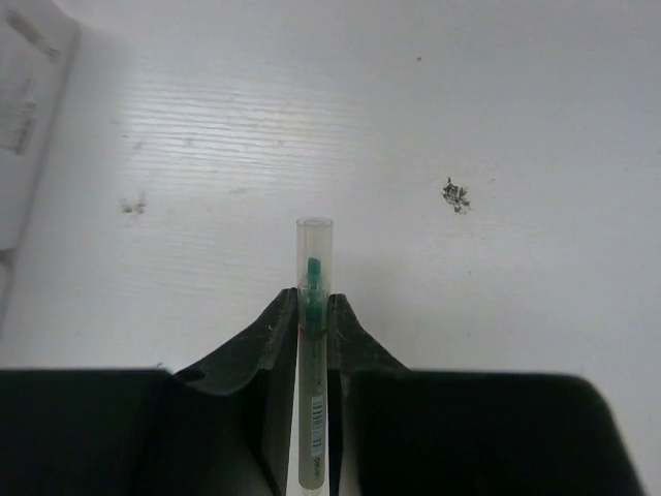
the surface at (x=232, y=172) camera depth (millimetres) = 239
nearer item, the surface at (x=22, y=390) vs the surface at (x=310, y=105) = surface at (x=22, y=390)
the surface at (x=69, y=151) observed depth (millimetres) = 232
